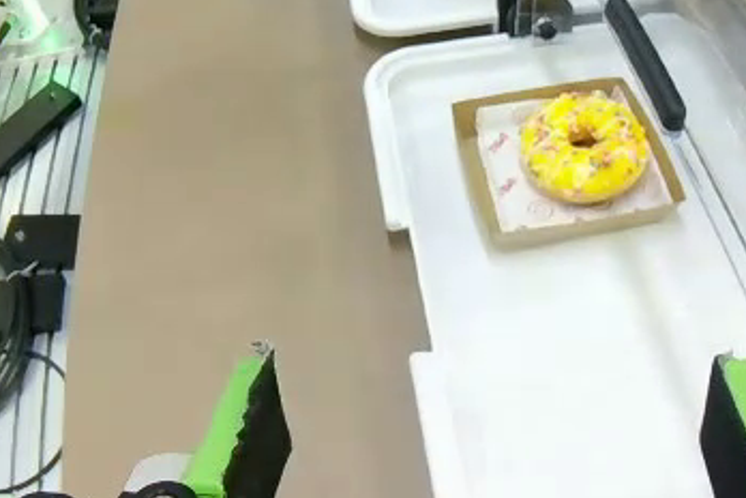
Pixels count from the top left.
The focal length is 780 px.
(1) Would the centre of the photo get closer to the yellow donut if the yellow donut were nudged slightly leftward?
Solution: Yes
(2) If the camera pans steadily, which direction, right or left, makes the box seen at x=603, y=220 drop out of view soonest?
Solution: Left
(3) If this photo were flipped top-to-bottom, on which side of centre would the yellow donut be: right or left?
Solution: Right
